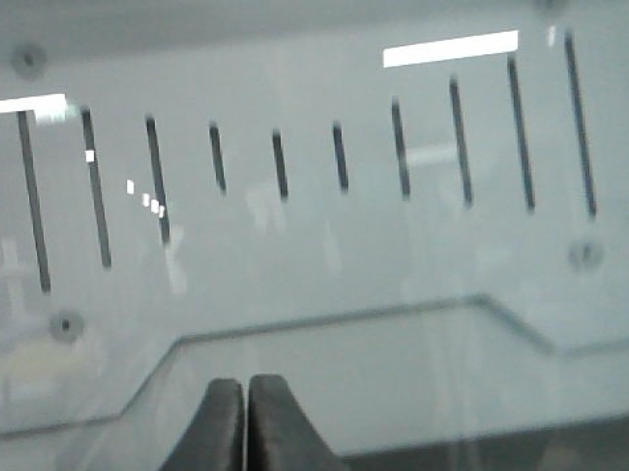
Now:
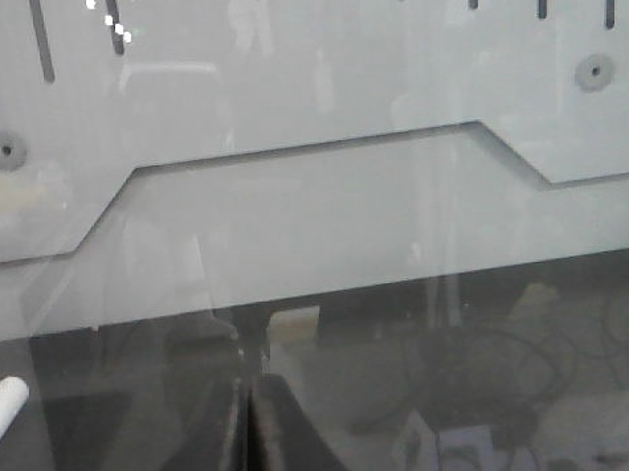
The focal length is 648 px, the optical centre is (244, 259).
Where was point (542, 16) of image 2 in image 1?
[531, 210]
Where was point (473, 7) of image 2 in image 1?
[469, 205]
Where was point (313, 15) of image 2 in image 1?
[332, 209]
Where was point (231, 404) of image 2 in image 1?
on the gripper
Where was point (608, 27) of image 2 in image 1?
[592, 217]
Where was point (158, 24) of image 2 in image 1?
[201, 217]
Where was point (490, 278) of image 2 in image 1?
[510, 443]
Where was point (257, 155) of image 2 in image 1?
[286, 326]
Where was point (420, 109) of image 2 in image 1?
[430, 286]
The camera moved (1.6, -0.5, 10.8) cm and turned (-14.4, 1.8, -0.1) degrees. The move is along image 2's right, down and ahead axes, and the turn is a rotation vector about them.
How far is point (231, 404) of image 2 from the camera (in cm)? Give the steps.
Match in image 1: it moves with the camera, so can't triangulate
Depth by eye: about 10.3 cm
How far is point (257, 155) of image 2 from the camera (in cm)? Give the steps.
Match in image 1: (286, 326)
Lens distortion: small
With the camera's turn undone = (286, 326) rotated by (14.4, -1.8, 0.1) degrees = (266, 162)
Disparity in x = 266 - 257 = 9 px, too small to triangulate
Depth by eye: about 94.9 cm
